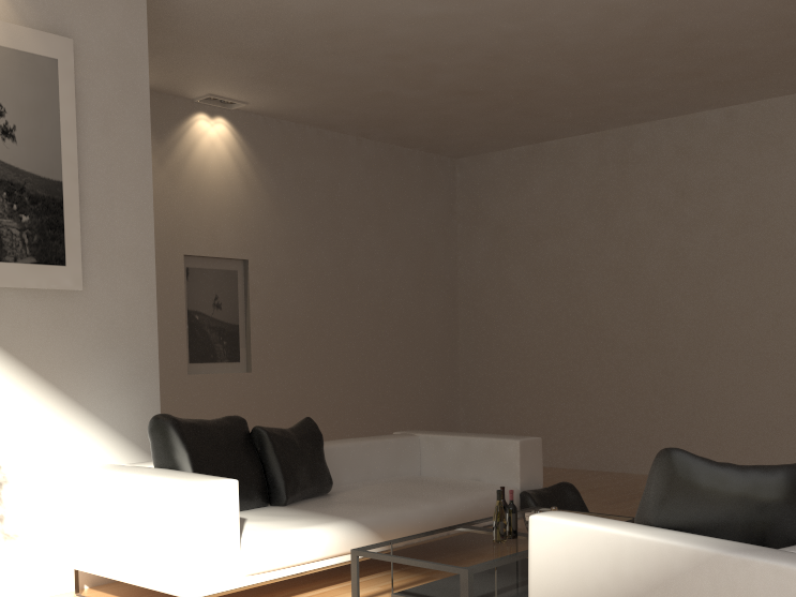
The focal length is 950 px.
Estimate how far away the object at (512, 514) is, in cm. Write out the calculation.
Endpoints: (512, 490), (512, 538)
Actual size: about 24.3 cm
Size in the image = 538 - 490 = 48 px
Distance from the camera = focal length * actual size / size in the image = 950 * 24.3 / 48 = 480.9 cm
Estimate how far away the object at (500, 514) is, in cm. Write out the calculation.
Endpoints: (500, 487), (500, 542)
Actual size: about 27.2 cm
Size in the image = 542 - 487 = 55 px
Distance from the camera = focal length * actual size / size in the image = 950 * 27.2 / 55 = 469.8 cm
